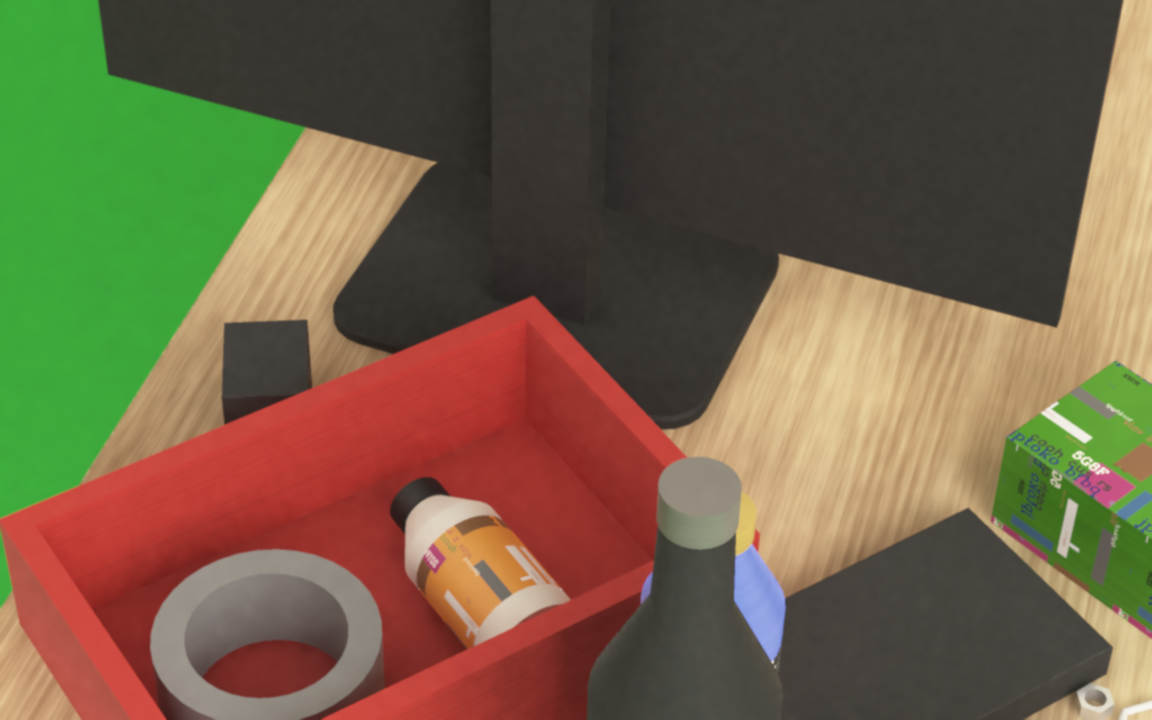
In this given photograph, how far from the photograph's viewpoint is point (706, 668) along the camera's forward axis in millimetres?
948

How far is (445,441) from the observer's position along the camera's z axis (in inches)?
52.52

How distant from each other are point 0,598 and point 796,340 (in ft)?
3.91

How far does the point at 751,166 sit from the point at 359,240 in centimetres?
26.4

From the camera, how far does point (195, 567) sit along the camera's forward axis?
50.31 inches

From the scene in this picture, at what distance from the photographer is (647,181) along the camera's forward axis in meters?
1.35

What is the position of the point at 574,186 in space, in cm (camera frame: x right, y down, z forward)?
(-0.1, -9.1, 134.1)

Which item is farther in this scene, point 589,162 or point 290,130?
point 290,130

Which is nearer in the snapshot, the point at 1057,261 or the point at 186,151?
the point at 1057,261

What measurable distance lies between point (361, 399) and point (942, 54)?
1.097ft

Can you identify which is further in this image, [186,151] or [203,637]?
[186,151]

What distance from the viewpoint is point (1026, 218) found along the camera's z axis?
1.28 meters

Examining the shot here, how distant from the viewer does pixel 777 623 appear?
1.09m

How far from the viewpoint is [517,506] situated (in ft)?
4.31

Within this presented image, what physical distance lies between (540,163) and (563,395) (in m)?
0.13

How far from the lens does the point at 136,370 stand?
2605 millimetres

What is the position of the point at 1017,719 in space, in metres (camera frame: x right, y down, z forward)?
(0.211, 0.172, 1.215)

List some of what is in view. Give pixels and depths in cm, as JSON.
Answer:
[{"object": "box", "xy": [935, 634], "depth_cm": 122.9}]
